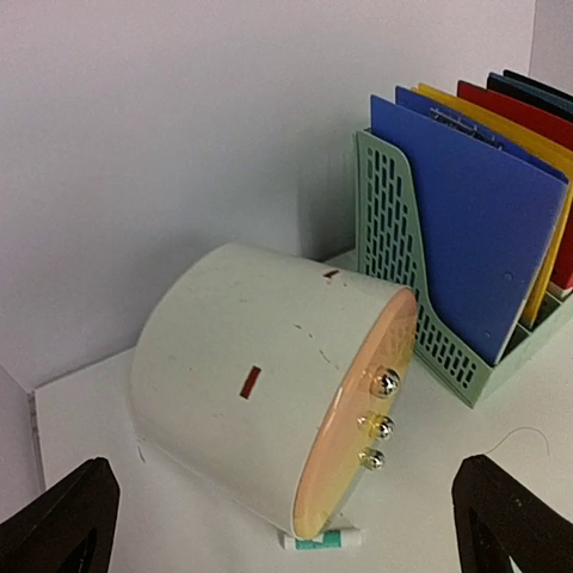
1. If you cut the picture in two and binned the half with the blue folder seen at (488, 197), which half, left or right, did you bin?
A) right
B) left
A
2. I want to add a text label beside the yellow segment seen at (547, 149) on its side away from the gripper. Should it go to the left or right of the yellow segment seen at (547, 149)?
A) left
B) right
B
